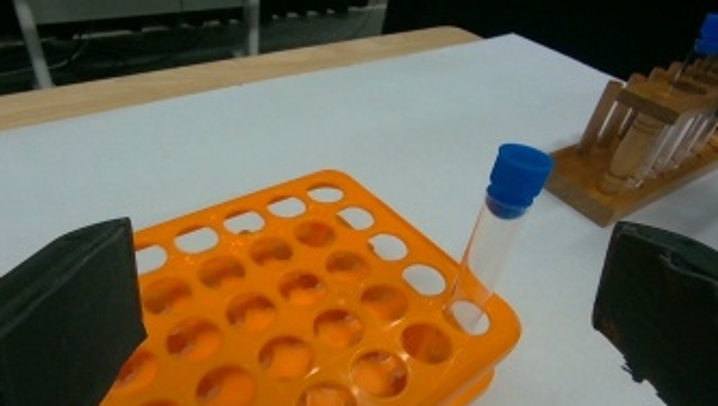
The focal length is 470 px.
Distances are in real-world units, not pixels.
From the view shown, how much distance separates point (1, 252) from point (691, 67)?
42.9cm

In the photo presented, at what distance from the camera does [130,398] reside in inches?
5.24

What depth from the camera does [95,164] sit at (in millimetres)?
293

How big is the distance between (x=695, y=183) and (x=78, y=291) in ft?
1.477

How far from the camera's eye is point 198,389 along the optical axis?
0.140 meters

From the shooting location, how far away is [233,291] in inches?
6.72

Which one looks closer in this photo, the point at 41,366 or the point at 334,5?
the point at 41,366

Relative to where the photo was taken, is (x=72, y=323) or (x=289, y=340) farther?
(x=289, y=340)

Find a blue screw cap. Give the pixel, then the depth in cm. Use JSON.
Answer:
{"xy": [521, 175], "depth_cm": 14.0}

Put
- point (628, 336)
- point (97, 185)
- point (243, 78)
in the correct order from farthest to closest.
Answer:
point (243, 78) > point (97, 185) > point (628, 336)

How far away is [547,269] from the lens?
28.2 centimetres

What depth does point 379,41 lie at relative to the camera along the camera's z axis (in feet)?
1.986

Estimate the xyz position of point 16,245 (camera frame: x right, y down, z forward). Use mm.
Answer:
(-180, 22, 230)

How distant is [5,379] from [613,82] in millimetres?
372

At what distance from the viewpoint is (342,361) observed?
15.5 centimetres

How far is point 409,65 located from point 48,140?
0.345m

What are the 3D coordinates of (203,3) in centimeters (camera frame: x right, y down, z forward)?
(-57.3, -73.2, 169.0)

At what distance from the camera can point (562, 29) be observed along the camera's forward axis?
107.6 centimetres
